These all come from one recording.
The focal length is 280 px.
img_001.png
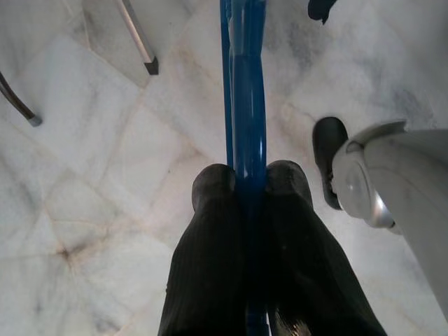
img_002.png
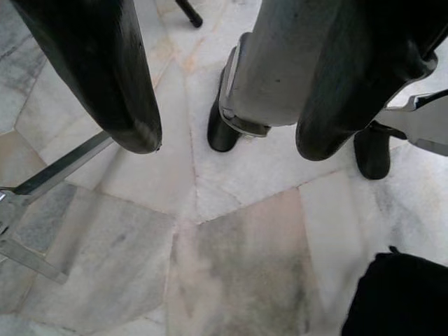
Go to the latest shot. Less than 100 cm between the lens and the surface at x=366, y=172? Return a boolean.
true
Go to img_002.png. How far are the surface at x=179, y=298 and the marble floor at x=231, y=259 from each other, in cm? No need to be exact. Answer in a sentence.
The distance is about 14 cm.
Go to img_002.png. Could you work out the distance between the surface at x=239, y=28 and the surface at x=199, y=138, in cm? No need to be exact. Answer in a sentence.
I get 26 cm.
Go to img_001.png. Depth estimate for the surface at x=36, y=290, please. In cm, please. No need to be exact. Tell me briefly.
About 81 cm.
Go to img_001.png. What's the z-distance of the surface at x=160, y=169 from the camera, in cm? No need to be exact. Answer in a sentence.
It's about 66 cm away.
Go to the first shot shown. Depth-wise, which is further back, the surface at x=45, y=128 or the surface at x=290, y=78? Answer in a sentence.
The surface at x=45, y=128 is further away.
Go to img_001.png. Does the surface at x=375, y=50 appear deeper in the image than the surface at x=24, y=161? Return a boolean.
false
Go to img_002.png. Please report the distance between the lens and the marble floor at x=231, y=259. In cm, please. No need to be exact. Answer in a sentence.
I'd estimate 61 cm.
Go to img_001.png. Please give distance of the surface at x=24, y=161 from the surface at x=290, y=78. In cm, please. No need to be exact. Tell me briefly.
Roughly 71 cm in a straight line.
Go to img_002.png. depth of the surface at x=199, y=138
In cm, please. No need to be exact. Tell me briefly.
Looks like 62 cm.
